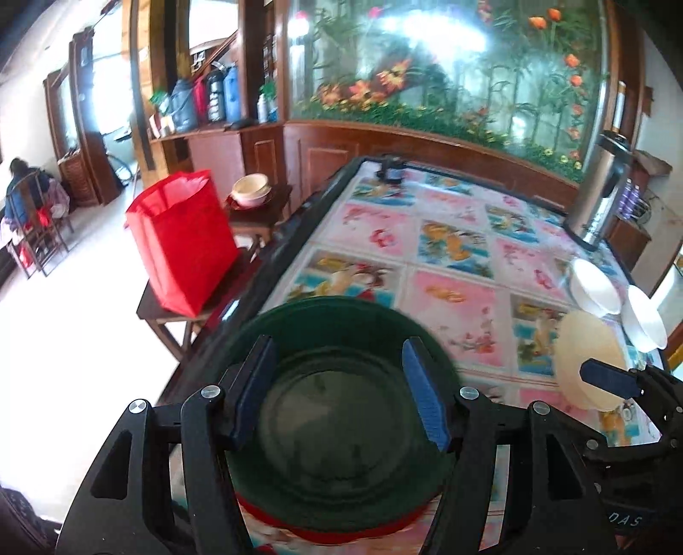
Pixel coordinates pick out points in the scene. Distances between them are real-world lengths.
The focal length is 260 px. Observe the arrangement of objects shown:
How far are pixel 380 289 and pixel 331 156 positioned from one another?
3.901 ft

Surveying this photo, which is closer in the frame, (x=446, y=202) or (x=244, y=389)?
(x=244, y=389)

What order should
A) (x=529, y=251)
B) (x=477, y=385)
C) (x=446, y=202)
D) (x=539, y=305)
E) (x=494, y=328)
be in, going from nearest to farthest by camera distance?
(x=477, y=385) → (x=494, y=328) → (x=539, y=305) → (x=529, y=251) → (x=446, y=202)

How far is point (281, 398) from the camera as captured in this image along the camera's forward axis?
0.650 feet

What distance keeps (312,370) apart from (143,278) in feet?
5.459

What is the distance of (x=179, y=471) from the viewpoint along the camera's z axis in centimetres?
14.5

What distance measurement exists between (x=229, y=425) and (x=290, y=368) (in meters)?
0.154

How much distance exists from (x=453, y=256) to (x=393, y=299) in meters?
0.139

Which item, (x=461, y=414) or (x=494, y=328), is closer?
(x=461, y=414)

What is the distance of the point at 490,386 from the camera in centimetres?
22.5

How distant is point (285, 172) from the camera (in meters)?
1.432

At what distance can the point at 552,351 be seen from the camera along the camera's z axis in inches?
9.71

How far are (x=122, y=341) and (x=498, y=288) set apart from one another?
1548 mm

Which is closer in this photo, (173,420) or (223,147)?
(173,420)

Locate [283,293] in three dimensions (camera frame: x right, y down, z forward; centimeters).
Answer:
(-6.6, 1.7, 31.4)

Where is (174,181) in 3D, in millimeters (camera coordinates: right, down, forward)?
(-454, -272, 590)

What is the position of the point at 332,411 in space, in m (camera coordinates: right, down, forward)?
(-0.005, 0.106, 0.193)

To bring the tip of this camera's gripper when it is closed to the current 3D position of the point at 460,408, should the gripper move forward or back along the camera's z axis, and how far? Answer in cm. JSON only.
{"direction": "back", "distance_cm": 6.1}

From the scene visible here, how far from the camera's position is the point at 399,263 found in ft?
1.177

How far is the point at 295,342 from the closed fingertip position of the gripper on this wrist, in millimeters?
92

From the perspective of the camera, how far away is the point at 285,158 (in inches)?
53.91

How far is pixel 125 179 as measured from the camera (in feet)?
8.395

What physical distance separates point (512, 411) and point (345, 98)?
1.410m

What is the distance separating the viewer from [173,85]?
45.24 inches

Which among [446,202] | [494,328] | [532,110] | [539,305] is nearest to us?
[494,328]

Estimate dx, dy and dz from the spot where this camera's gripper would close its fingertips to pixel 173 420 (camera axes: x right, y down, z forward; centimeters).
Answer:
(-5.3, 1.0, -6.7)

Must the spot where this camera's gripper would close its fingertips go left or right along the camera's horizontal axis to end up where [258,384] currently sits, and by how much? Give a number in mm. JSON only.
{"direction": "left", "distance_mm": 30}
